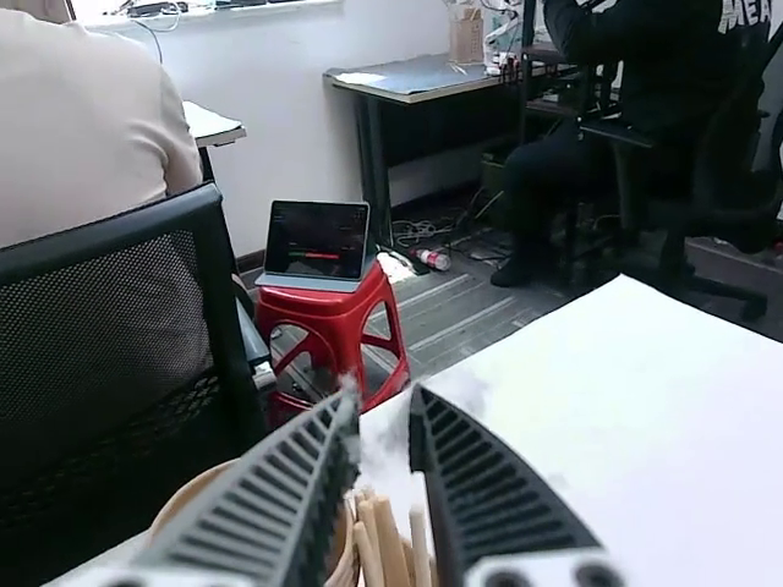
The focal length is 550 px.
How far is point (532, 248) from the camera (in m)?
1.921
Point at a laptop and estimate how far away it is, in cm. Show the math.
Position in the image: (316, 241)
Opposite edges: (314, 289), (317, 202)
Size in the image = √((317 − 314)² + (289 − 202)²) = 87 px
Real size ≈ 18.9 cm
Depth = focal length × real size ÷ size in the image = 550 × 18.9 ÷ 87 = 119.5 cm
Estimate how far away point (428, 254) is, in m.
2.074
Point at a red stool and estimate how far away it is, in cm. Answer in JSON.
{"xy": [333, 317], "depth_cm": 118.8}
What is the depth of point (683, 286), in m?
1.736
